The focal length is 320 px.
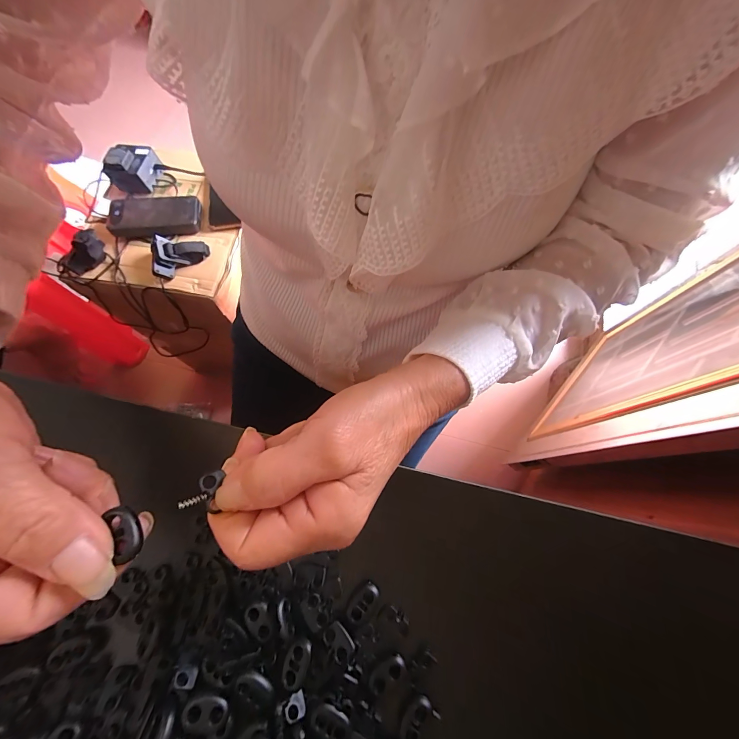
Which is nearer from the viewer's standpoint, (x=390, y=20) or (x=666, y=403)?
(x=390, y=20)

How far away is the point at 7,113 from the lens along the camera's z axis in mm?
191

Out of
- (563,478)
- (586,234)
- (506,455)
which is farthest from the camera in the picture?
(506,455)

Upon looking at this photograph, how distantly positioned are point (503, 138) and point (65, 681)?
14.20 inches

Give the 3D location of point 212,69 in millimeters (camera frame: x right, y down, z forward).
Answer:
(-77, -147, 156)

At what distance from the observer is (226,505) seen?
139 millimetres

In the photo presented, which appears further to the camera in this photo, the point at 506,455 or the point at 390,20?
the point at 506,455

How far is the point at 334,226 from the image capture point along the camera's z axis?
17.9 centimetres

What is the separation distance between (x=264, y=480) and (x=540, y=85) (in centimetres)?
20.8

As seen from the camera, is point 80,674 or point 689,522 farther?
point 689,522

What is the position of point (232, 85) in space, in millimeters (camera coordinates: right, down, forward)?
(-65, -136, 152)

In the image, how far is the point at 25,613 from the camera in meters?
0.110

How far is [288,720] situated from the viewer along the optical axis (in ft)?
0.509

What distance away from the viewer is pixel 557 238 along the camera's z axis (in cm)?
23.0

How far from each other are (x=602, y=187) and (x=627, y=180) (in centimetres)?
1.3

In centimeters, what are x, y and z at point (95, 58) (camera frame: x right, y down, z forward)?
(-20.2, -22.8, 23.4)

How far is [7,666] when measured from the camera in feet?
0.553

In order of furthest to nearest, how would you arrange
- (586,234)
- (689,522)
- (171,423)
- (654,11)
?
1. (689,522)
2. (171,423)
3. (586,234)
4. (654,11)

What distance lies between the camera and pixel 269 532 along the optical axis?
13.3cm

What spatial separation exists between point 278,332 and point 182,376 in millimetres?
931

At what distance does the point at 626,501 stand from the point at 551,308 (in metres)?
0.469

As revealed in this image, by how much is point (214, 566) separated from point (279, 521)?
90 mm

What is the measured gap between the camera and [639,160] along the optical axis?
0.186 meters
